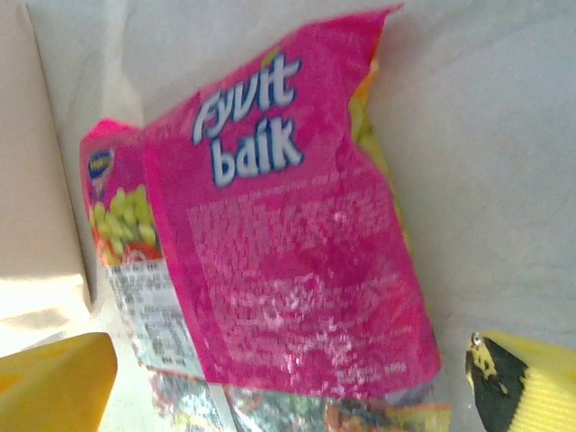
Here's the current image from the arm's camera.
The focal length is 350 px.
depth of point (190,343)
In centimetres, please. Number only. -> 18.1
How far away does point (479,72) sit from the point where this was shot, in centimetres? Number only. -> 13.6
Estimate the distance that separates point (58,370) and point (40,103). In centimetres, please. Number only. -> 30.6
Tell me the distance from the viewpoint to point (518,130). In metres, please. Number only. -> 0.133
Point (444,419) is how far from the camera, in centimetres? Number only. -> 15.0
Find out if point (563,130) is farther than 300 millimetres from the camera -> no
